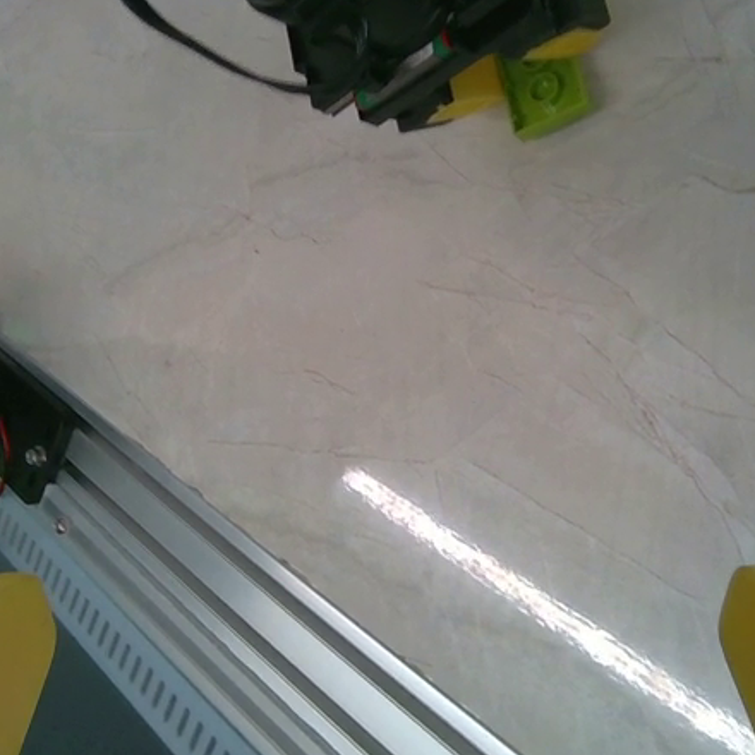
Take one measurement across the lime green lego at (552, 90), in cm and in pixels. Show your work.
Real size ≈ 3.1 cm
Endpoints: (508, 101), (585, 83)
Size in the image = √((585 - 508)² + (101 - 83)²) = 79 px
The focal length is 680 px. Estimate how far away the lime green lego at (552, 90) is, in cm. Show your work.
Distance = focal length · real size / size in the image = 680 · 3.1 / 79 = 26.7 cm
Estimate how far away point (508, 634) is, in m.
0.276
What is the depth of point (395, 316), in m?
0.319
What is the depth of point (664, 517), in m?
0.250
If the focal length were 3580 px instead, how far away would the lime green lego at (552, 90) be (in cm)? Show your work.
Distance = focal length · real size / size in the image = 3580 · 3.1 / 79 = 140.5 cm
